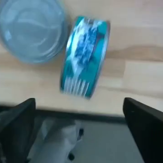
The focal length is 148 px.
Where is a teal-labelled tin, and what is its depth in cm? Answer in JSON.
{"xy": [84, 57], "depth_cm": 12.1}
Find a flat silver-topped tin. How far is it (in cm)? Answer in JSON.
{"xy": [30, 29], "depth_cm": 16.7}
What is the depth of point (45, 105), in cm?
25.5
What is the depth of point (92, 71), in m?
0.125
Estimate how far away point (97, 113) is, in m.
0.250
